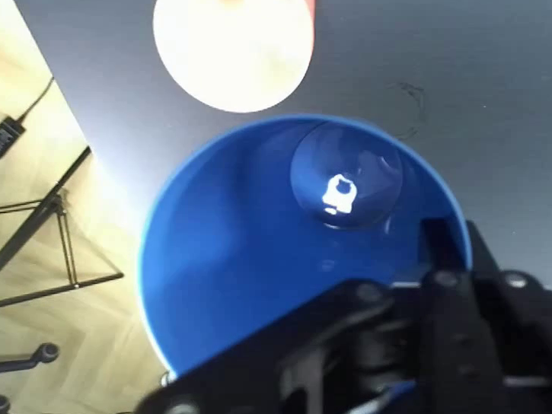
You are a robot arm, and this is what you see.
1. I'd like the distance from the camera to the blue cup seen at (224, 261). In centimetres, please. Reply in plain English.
Roughly 20.6 cm from the viewpoint.
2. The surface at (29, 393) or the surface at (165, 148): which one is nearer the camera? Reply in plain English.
The surface at (165, 148) is in front.
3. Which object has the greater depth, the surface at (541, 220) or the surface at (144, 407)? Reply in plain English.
The surface at (541, 220), by depth.
